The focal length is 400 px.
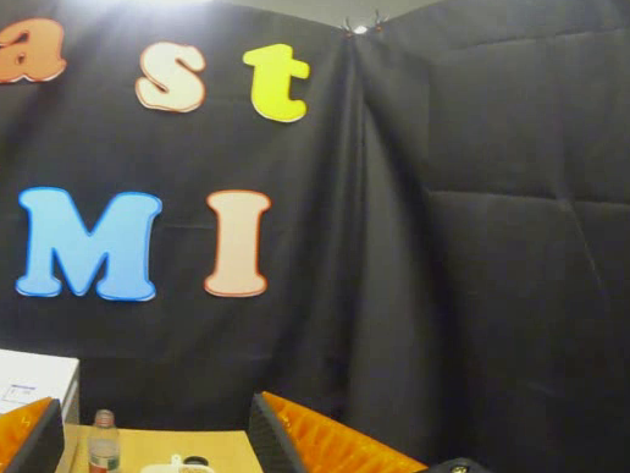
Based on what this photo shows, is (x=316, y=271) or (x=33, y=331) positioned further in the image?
(x=316, y=271)

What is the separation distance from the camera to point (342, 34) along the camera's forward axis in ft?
3.857

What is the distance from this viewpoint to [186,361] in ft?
2.764

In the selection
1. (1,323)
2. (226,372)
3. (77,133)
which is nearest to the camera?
(1,323)

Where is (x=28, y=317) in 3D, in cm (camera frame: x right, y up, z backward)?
(-61.5, -21.3, -67.2)

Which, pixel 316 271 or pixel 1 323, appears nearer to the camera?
pixel 1 323

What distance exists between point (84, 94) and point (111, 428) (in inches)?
33.06

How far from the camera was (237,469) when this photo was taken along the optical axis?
660 mm

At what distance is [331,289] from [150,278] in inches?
17.66

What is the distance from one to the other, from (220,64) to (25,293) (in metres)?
0.842

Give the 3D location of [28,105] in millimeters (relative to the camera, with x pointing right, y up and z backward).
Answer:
(-641, 370, -687)

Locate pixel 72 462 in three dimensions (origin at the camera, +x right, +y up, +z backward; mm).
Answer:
(-416, -519, -534)

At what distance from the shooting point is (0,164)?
65.2cm

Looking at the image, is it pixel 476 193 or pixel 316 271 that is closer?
pixel 476 193

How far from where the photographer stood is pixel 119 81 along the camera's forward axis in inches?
31.80

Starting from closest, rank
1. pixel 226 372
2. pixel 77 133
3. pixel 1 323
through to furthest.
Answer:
pixel 1 323 < pixel 77 133 < pixel 226 372

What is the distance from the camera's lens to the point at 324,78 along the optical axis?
1094 mm

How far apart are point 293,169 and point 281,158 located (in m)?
0.045

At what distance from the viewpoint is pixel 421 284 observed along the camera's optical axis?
3.002ft

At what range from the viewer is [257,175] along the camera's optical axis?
960 millimetres

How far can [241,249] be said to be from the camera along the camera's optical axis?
3.032 feet

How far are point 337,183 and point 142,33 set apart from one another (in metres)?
0.697

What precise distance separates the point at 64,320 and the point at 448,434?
0.923 metres
